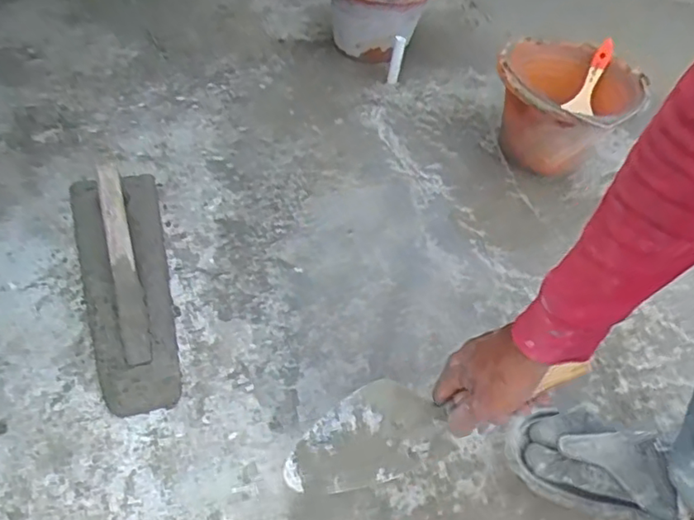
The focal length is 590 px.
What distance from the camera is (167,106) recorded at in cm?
109.3

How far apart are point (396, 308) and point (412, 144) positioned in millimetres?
389

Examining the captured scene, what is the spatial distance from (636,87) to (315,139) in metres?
0.57

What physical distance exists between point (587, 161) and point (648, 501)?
2.202 feet

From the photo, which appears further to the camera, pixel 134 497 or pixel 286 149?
pixel 286 149

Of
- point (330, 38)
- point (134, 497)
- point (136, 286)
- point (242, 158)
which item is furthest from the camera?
point (330, 38)

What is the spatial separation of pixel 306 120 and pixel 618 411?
2.331 feet

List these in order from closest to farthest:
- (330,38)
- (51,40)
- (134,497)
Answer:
(134,497), (51,40), (330,38)

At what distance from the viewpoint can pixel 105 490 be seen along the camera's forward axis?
619mm

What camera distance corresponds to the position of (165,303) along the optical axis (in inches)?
30.88

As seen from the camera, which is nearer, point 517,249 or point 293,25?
point 517,249

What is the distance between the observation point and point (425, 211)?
986mm

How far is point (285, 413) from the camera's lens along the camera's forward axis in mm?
698

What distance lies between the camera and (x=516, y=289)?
874 mm

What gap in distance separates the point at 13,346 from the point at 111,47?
2.400 feet

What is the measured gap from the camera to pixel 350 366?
758mm

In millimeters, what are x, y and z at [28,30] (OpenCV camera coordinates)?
(-624, -449, 1164)

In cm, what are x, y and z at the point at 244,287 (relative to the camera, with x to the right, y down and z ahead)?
(-14.2, 3.8, 82.5)

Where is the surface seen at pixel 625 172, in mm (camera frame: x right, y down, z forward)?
(180, -57, 384)

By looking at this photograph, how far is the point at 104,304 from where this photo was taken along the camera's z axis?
755 mm

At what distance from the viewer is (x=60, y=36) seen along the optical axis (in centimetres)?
120.7

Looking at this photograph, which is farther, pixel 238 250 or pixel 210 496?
pixel 238 250

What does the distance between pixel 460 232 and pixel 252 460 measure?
0.49 metres
